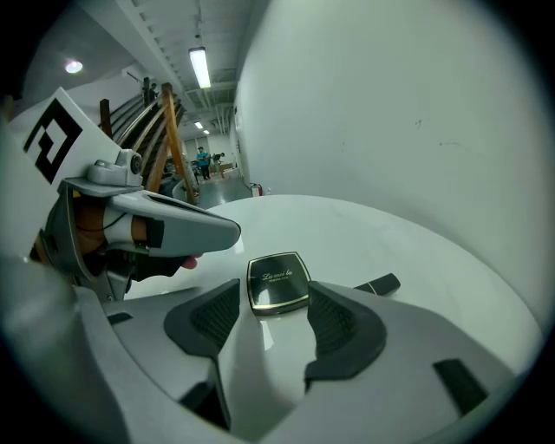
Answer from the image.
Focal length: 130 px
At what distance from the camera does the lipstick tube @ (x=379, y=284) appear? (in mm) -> Its depth is about 109 millimetres.
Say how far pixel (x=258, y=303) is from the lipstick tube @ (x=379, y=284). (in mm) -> Looks like 127 millimetres.
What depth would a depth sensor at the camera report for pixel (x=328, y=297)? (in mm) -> It's roughly 66 millimetres from the lens.
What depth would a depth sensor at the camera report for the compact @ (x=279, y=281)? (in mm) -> Approximately 133 millimetres.
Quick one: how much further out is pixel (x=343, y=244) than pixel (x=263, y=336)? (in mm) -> by 93 millimetres
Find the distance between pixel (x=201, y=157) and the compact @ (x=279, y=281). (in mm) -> Best guess: 4421 millimetres.
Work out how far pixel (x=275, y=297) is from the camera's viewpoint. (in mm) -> 120 millimetres from the camera.
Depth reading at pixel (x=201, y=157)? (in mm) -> Maybe 3438 millimetres.
